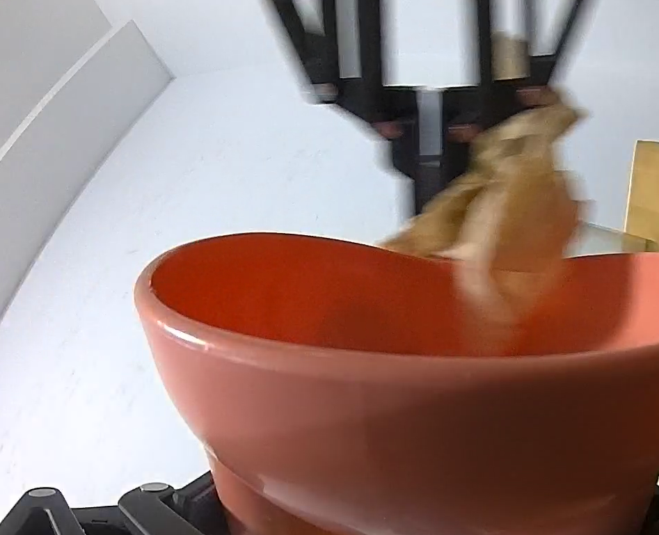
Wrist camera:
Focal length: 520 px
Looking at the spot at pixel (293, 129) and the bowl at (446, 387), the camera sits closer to the bowl at (446, 387).
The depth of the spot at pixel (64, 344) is 119.3 centimeters.
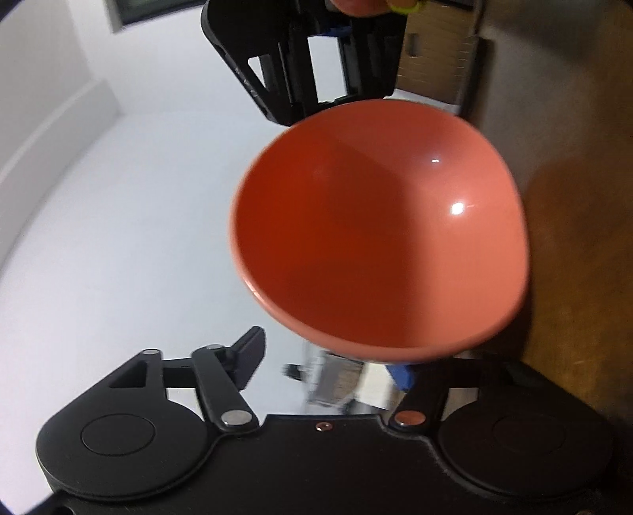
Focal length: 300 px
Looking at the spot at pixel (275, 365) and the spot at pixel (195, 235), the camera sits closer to the spot at pixel (275, 365).
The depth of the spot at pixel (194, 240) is 85.5 centimeters.
